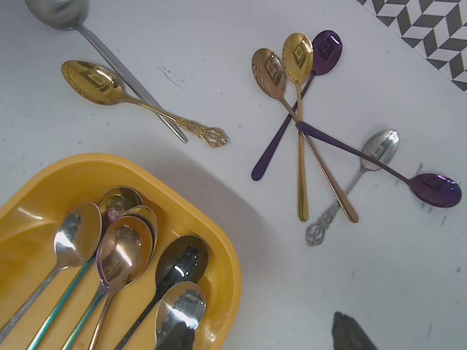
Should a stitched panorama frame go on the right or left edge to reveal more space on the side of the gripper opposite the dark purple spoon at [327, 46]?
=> left
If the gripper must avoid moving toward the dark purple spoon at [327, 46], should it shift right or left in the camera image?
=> left
